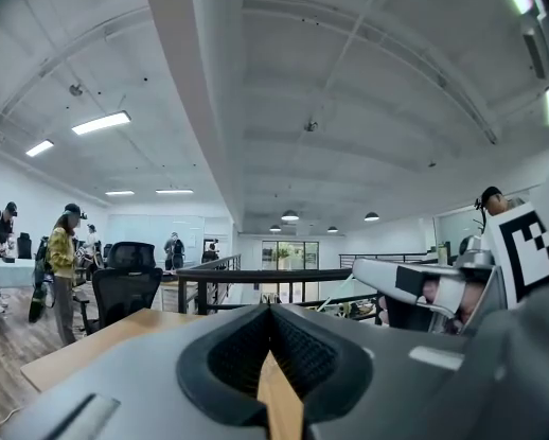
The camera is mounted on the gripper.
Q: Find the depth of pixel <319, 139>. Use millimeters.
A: Approx. 3627 mm.
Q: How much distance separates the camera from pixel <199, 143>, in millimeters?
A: Approx. 1432 mm.
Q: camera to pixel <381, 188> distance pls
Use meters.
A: Approx. 5.786 m.
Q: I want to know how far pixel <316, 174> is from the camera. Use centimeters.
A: Approx. 516.8 cm.
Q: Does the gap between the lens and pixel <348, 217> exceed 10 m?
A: No.
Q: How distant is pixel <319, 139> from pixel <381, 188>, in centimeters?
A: Approx. 393.9 cm.
